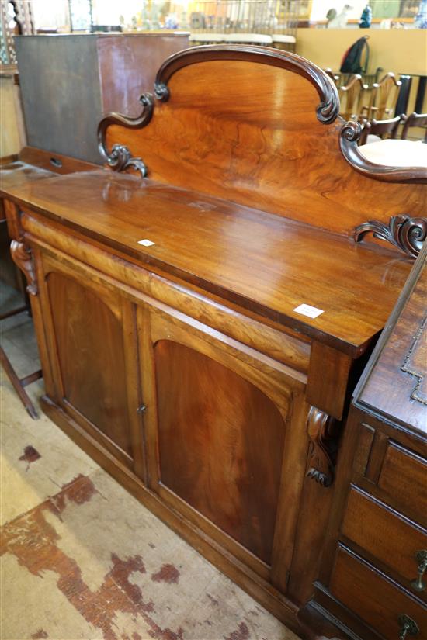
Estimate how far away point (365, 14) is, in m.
6.547
